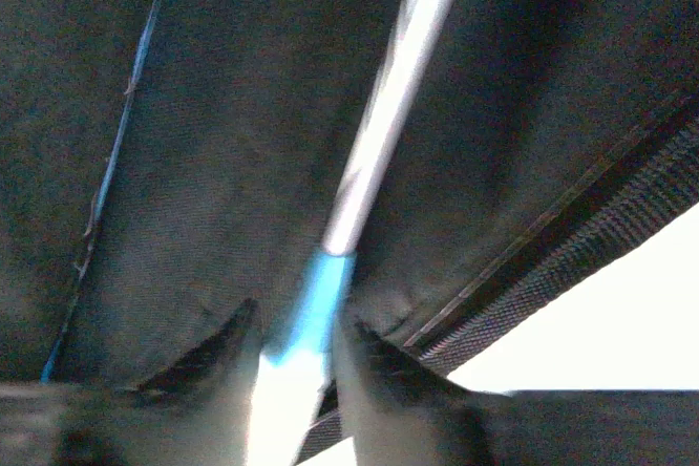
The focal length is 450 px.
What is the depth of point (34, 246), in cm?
27.6
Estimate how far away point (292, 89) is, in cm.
18.3
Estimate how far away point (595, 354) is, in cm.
16.4
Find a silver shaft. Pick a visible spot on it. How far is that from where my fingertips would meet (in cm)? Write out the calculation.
Where the fingertips would meet: pixel (296, 307), depth ≈ 14.9 cm
Silver shaft: pixel (358, 202), depth ≈ 18.3 cm
Ahead = object depth - fingertip depth = 18.3 - 14.9 = 3.4 cm
Right of the fingertips ≈ 2.5 cm
Down from the fingertips ≈ -3.8 cm
Distance = √(ahead² + right² + down²) = √(3.4² + 2.5² + (-3.8)²) = 5.7 cm
